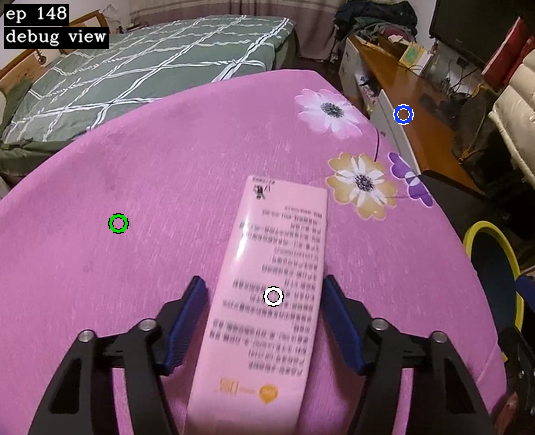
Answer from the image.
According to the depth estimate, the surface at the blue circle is 60.3cm from the camera.
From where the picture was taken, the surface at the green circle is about 13.1cm away.
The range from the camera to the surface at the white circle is 7.6cm.
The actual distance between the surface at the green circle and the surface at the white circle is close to 12.2cm.
